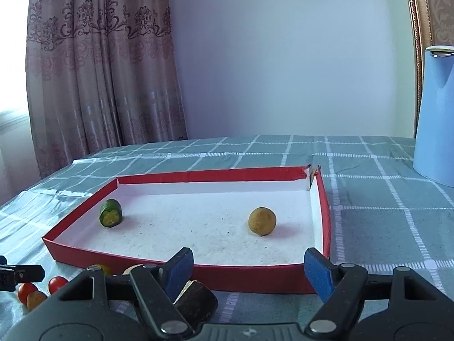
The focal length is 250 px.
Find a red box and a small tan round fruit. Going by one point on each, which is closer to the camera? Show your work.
Red box: pixel (262, 279), depth: about 18.5 cm
Small tan round fruit: pixel (262, 221), depth: about 25.8 cm
Depths: 18.5 < 25.8
Closer to the camera: red box
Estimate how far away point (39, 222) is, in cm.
33.3
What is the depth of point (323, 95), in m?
1.02
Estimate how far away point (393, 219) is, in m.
0.26
